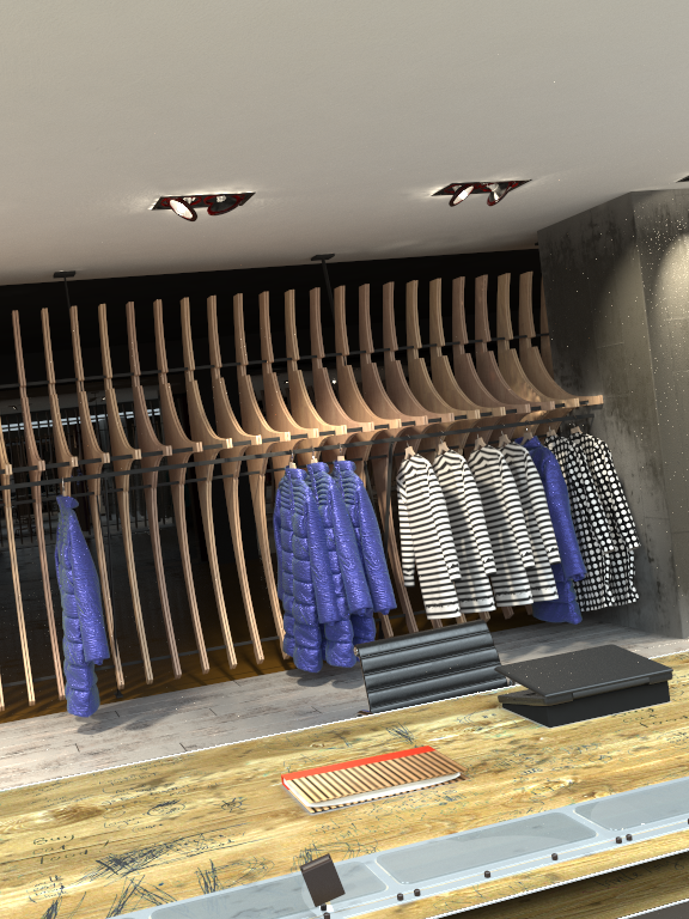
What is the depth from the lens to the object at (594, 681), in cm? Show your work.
Edge pixels: (499, 702), (672, 668)
Physical span across the line of sight ≈ 45.5 cm
Span in the image = sqrt((672 - 499)^2 + (702 - 668)^2) = 176 px
Focal length ≈ 1060 px
Distance = focal length * physical span / span in the image = 1060 * 45.5 / 176 = 274.0 cm
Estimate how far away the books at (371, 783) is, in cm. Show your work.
Edge pixels: (292, 795), (449, 759)
Physical span across the line of sight ≈ 35.5 cm
Span in the image = sqrt((449 - 292)^2 + (795 - 759)^2) = 161 px
Distance = focal length * physical span / span in the image = 1060 * 35.5 / 161 = 233.7 cm
